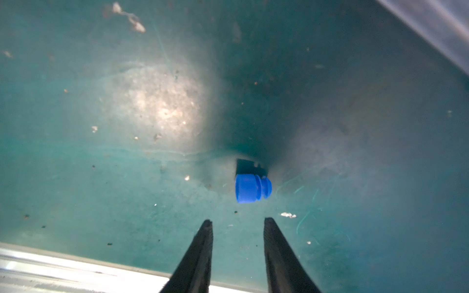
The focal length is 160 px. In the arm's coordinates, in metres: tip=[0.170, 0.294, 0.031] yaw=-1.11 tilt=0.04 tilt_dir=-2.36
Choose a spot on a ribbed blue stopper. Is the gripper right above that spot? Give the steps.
Ribbed blue stopper: pixel (252, 189)
Going straight down, the gripper lands at: (235, 199)
Offset right in the image ~ 0.009 m
Offset up in the image ~ 0.021 m
Image right, in the arm's axes = (cos(yaw), sin(yaw)) = (cos(-1.11), sin(-1.11)) = (0.445, -0.896)
Image up, in the arm's axes = (-sin(yaw), cos(yaw)) = (0.896, 0.445)
Move = offset right * image right + offset up * image up = 0.009 * (0.445, -0.896) + 0.021 * (0.896, 0.445) = (0.023, 0.001) m
New position = tip + move = (0.170, 0.294) + (0.023, 0.001) = (0.193, 0.295) m
Length of the move = sqrt(0.023**2 + 0.001**2) = 0.023 m
Lined up (within 0.02 m)? 0.023 >= 0.02, so no
